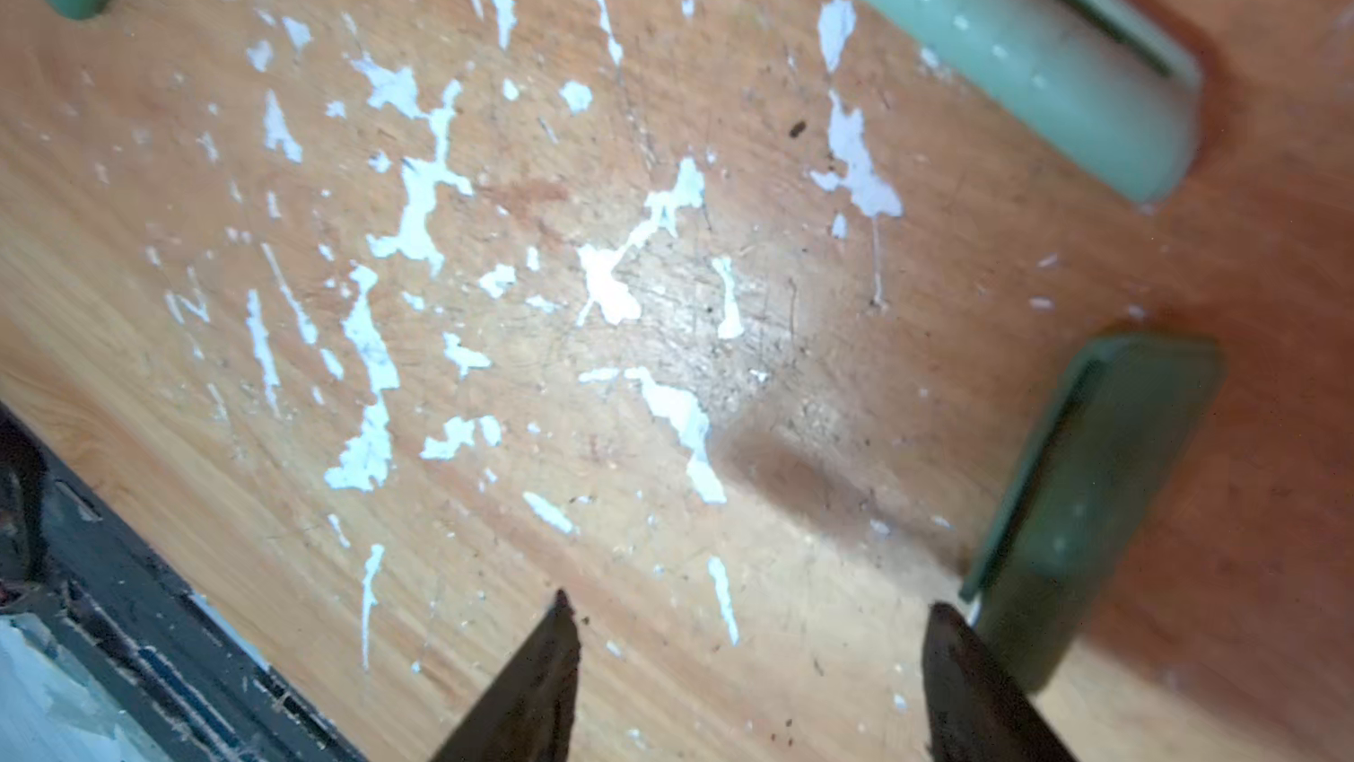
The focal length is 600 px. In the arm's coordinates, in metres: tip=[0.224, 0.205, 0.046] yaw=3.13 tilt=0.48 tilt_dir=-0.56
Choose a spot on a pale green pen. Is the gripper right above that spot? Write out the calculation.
Pale green pen: at (1053, 46)
Going straight down, the gripper lands at: (798, 538)
Gap right in the image: about 0.036 m
Gap up in the image: about 0.081 m
Image right, in the arm's axes = (cos(yaw), sin(yaw)) = (cos(3.13), sin(3.13)) = (-1.000, 0.012)
Image up, in the arm's axes = (-sin(yaw), cos(yaw)) = (-0.012, -1.000)
Move = gap right * image right + gap up * image up = 0.036 * (-1.000, 0.012) + 0.081 * (-0.012, -1.000) = (-0.037, -0.081) m
Target = tip + move = (0.224, 0.205) + (-0.037, -0.081) = (0.187, 0.124) m
Distance to move = sqrt((-0.037)^2 + (-0.081)^2) = 0.089 m
Lined up (within 0.02 m)? 0.089 >= 0.02, so no
